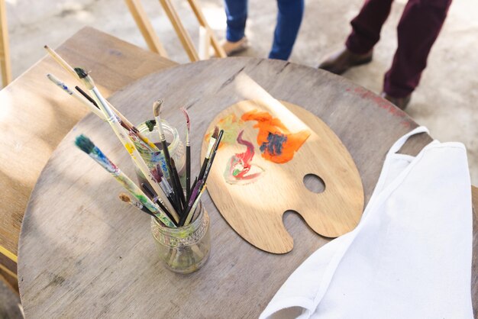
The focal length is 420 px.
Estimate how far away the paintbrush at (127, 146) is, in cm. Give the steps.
Edge pixels: (78, 67), (177, 220)
Physical size parallel to the image plane ≈ 24.2 cm
Size in pixels = sqrt((177 - 78)^2 + (220 - 67)^2) = 182 px
Distance = focal length * physical size / size in pixels = 420 * 24.2 / 182 = 55.8 cm
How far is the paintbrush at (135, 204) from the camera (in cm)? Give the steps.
Edge pixels: (119, 197), (155, 215)
Physical size parallel to the image plane ≈ 5.6 cm
Size in pixels = sqrt((155 - 119)^2 + (215 - 197)^2) = 40 px
Distance = focal length * physical size / size in pixels = 420 * 5.6 / 40 = 58.8 cm
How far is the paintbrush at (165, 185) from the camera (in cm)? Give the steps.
Edge pixels: (153, 167), (178, 213)
Physical size parallel to the image plane ≈ 7.9 cm
Size in pixels = sqrt((178 - 153)^2 + (213 - 167)^2) = 52 px
Distance = focal length * physical size / size in pixels = 420 * 7.9 / 52 = 63.8 cm
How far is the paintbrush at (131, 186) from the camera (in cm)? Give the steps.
Edge pixels: (76, 136), (170, 227)
Physical size parallel to the image plane ≈ 16.0 cm
Size in pixels = sqrt((170 - 76)^2 + (227 - 136)^2) = 131 px
Distance = focal length * physical size / size in pixels = 420 * 16.0 / 131 = 51.3 cm
